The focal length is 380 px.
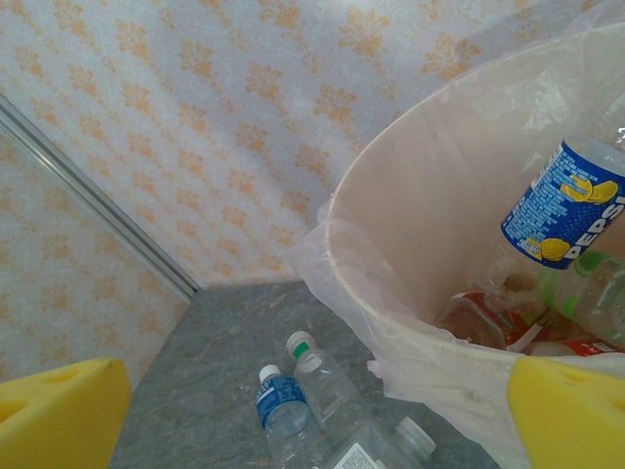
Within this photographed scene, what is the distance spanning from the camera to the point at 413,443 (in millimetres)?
374

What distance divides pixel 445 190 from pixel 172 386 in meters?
0.612

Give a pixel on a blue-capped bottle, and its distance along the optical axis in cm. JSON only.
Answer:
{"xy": [278, 405], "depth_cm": 46.7}

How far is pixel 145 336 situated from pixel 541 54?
862 millimetres

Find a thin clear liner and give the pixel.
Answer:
[430, 366]

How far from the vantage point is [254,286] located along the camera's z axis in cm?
79.5

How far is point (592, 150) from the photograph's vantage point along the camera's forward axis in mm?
253

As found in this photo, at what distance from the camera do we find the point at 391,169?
1.033 feet

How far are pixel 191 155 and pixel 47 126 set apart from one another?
0.306 metres

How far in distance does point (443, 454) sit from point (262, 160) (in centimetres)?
44.2

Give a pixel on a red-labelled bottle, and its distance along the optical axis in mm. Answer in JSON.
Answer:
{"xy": [485, 317], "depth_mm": 317}

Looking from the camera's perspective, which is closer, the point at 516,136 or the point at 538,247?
the point at 538,247

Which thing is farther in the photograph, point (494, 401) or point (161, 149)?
point (161, 149)

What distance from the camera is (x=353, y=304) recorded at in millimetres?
193

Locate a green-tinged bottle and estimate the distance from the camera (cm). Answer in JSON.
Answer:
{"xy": [587, 283], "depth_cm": 26.6}

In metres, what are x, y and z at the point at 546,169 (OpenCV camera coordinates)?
(0.161, -0.043, 0.265)

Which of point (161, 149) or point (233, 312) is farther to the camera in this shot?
point (233, 312)

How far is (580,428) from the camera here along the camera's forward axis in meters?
0.070

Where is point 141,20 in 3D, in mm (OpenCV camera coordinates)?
(-220, -265, 475)

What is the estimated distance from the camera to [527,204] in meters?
0.277

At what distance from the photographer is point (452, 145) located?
331 mm

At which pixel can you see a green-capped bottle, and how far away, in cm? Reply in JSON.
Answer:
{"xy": [317, 366], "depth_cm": 49.8}
